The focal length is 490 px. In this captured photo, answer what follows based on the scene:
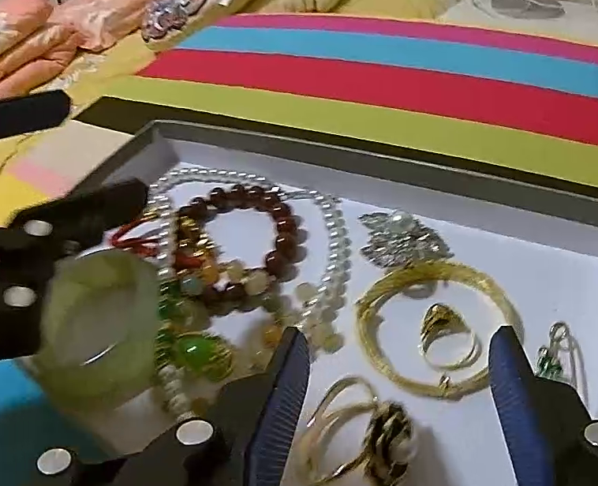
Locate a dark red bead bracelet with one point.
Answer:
(245,239)

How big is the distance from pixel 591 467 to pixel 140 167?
0.982 ft

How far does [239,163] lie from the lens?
11.39 inches

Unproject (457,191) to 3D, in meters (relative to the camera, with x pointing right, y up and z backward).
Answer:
(0.072, 0.024, -0.213)

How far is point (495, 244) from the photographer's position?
0.684 ft

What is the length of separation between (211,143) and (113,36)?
119.0 cm

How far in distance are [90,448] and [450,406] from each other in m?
0.147

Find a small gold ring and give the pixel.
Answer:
[446,329]

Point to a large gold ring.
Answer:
(364, 439)

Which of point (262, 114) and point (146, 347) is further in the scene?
point (262, 114)

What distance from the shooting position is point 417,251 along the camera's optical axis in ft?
0.655

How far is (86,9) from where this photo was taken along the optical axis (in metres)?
1.337

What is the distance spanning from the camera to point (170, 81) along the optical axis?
0.454 meters

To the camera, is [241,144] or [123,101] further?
[123,101]

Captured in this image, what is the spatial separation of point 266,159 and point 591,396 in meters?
0.205

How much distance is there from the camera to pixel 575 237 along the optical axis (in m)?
0.187

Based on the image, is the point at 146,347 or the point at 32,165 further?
the point at 32,165

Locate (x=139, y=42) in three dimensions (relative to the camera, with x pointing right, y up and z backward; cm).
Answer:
(-45.0, 52.2, -118.2)

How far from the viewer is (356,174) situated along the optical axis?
0.797 feet

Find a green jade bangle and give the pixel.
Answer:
(99,323)

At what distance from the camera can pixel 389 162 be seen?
22.8 cm
